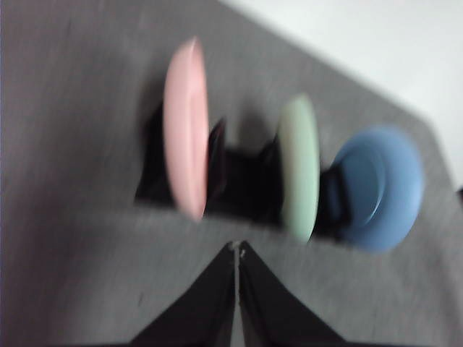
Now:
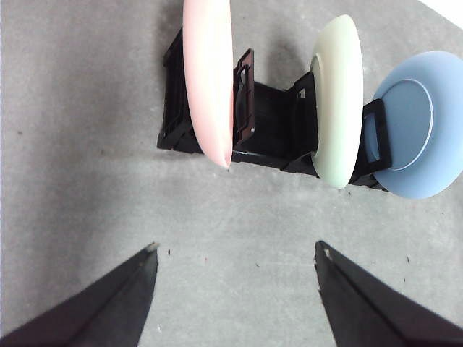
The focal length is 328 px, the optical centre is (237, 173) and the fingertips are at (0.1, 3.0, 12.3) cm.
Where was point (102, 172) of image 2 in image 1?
[81, 221]
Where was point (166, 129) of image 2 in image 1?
[143, 185]
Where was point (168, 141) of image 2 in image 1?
[144, 196]
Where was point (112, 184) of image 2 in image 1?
[89, 233]
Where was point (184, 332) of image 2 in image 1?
out of view
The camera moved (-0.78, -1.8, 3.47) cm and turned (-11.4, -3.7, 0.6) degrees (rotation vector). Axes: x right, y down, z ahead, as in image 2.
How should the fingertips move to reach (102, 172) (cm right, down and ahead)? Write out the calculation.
In image 1: (81, 221)
Lens distortion: small
Corrected for the turn = (81, 221) rotated by (11.4, 3.7, -0.6) degrees = (108, 156)
Shift in y = 156 - 172 = -16 px
Pixels from centre = 156 - 173 = -17 px
Depth = (focal length * move down - pixels from centre * move ahead) / shift = (328 * (-1.8) - (-17) * 3.47) / (-16) = (-590.4 - (-58.99)) / (-16) = -531.41 / (-16) = 33.2 cm
Right of the camera = (x - centre x) * depth / focal length = (102 - 237) * 33.2 / 328 = -13.7 cm
Down from the camera = (y - centre y) * depth / focal length = (172 - 173) * 33.2 / 328 = -0.1 cm
From the fingertips = (right, down, depth) - fingertips = (-13.7, -0.1, 33.2) - (0.1, 3.0, 12.3) = (-13.8, -3.1, 20.9) cm
Would closing now pinch that exact spot? no
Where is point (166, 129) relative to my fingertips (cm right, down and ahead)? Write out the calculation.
In image 1: (143, 185)
Lens distortion: small
Corrected for the turn = (143, 185) rotated by (11.4, 3.7, -0.6) degrees = (164, 120)
Shift in y = 120 - 129 = -9 px, too small to triangulate
Estimated depth: about 35.2 cm
Right of the camera = (x - centre x) * depth / focal length = (166 - 237) * 35.2 / 328 = -7.6 cm
Down from the camera = (y - centre y) * depth / focal length = (129 - 173) * 35.2 / 328 = -4.7 cm
From the fingertips = (right, down, depth) - fingertips = (-7.6, -4.7, 35.2) - (0.1, 3.0, 12.3) = (-7.7, -7.7, 22.9) cm
Would closing now pinch that exact spot? no
